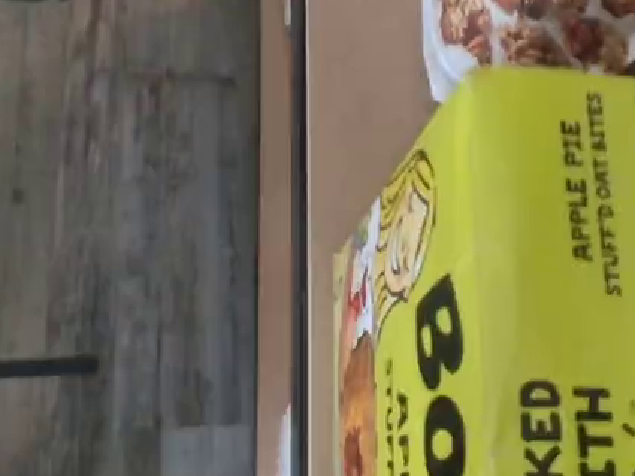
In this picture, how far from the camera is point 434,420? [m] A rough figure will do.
0.18 metres
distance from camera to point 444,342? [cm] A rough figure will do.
17 centimetres
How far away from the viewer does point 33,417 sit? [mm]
987 millimetres
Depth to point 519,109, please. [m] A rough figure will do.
0.17 metres
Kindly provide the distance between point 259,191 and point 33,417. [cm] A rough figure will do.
34 centimetres
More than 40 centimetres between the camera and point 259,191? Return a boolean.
true
